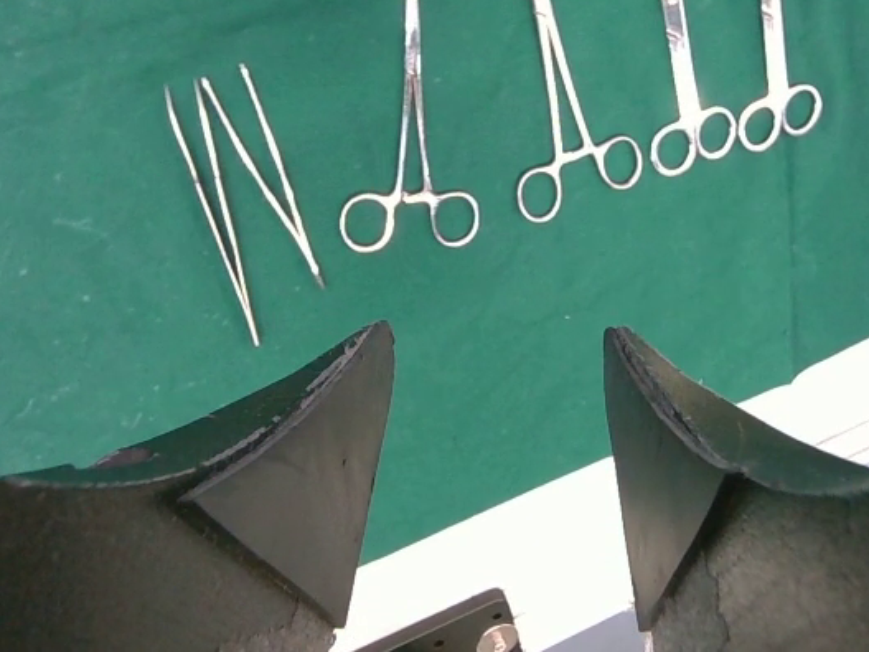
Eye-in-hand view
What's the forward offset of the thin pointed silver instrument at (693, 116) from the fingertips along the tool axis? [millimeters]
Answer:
196
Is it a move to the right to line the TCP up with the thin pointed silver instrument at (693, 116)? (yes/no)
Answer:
Yes.
